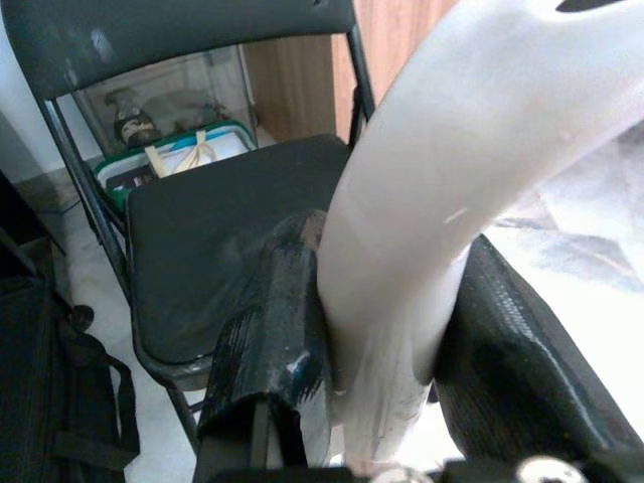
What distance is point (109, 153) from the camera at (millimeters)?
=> Roughly 1125 millimeters.
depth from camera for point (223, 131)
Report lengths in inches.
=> 41.5 inches.
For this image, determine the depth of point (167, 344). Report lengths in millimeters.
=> 421 millimeters, roughly.
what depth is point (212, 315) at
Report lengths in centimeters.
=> Estimated at 44.1 centimeters.
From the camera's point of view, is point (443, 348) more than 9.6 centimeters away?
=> no
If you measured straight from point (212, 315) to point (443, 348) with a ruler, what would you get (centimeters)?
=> Looks like 40.5 centimeters.
